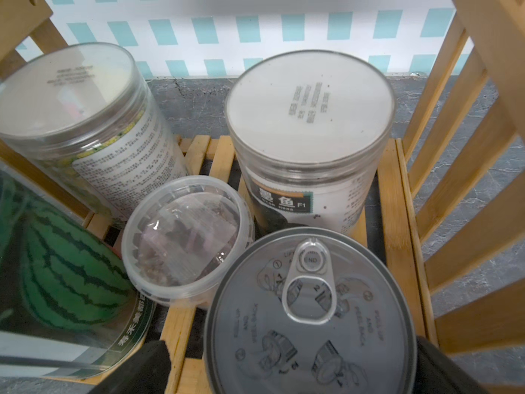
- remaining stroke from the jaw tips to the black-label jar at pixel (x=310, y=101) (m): 0.077
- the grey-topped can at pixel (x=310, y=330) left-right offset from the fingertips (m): 0.009 right
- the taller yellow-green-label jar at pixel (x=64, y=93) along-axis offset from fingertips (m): 0.098
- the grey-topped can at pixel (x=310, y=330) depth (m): 0.094
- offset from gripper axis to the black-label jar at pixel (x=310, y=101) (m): 0.012 right, 0.080 up
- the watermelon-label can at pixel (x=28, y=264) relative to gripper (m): 0.100 left, 0.029 up, 0.016 forward
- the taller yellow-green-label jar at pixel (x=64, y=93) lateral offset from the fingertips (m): 0.131 left
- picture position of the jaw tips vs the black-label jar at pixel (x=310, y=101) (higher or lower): lower
